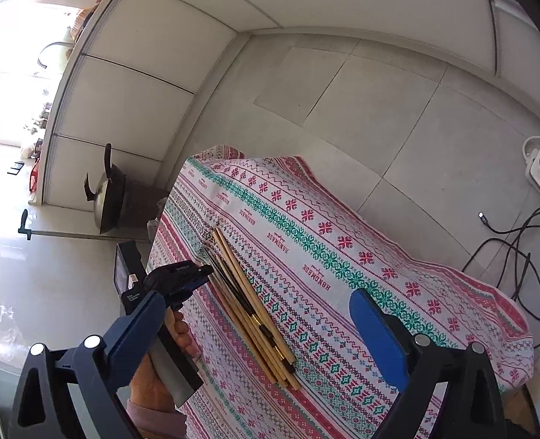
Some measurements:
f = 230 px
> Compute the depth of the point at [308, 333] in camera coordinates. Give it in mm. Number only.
230
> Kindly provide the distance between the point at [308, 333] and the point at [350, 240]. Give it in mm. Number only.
111
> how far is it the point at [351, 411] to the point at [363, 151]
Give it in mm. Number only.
498
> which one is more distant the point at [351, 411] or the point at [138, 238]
point at [138, 238]
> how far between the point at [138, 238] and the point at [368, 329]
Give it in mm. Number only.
1226
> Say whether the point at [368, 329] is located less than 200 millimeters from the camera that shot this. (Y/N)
Y
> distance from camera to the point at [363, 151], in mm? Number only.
489
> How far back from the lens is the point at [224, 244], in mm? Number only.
347
